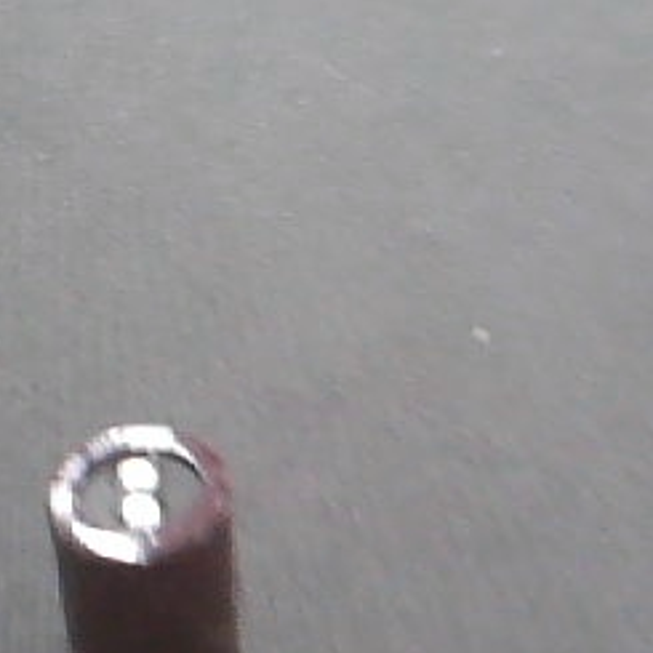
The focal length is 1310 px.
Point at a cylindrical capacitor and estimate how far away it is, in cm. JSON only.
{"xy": [139, 505], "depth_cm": 20.4}
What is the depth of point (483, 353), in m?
0.330
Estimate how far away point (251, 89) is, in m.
0.447
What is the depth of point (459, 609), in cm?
25.5
